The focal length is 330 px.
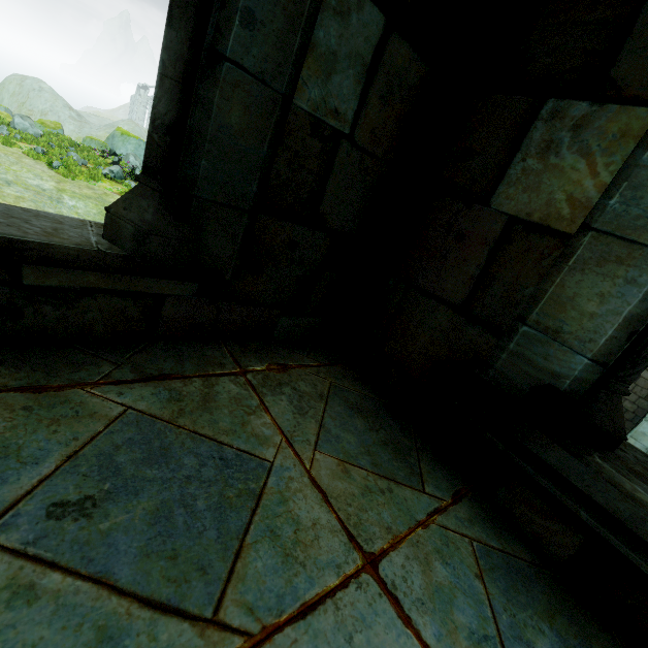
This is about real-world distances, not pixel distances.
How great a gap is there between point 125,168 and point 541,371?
1133 inches

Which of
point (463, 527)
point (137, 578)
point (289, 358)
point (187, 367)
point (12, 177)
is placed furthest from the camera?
point (12, 177)

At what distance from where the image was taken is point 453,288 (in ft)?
4.92

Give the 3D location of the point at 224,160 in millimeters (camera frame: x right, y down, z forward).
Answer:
(-360, -590, 1190)

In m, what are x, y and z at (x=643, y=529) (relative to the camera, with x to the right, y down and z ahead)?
(0.94, 0.61, 0.98)

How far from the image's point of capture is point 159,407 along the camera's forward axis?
3.69 feet

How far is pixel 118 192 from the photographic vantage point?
18.9 m

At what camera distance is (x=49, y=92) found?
5680 cm

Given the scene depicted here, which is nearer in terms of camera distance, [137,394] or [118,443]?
[118,443]

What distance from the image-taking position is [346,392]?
1.66m

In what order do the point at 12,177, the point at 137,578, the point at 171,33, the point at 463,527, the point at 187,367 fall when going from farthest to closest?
the point at 12,177
the point at 187,367
the point at 463,527
the point at 171,33
the point at 137,578

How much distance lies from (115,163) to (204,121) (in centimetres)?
2759

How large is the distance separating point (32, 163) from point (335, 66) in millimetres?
22741

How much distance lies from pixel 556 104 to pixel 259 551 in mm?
1776

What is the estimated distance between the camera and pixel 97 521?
0.77 meters

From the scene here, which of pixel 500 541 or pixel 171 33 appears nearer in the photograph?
pixel 171 33

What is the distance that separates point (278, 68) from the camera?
1.13 m

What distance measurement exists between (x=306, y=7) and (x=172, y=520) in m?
1.59

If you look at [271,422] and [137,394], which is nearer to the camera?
[137,394]

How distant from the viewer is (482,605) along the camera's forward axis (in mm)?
949

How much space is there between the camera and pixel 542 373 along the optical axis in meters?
1.23

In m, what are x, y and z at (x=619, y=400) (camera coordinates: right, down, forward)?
(1.05, 0.27, 1.17)

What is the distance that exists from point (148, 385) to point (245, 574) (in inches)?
27.9
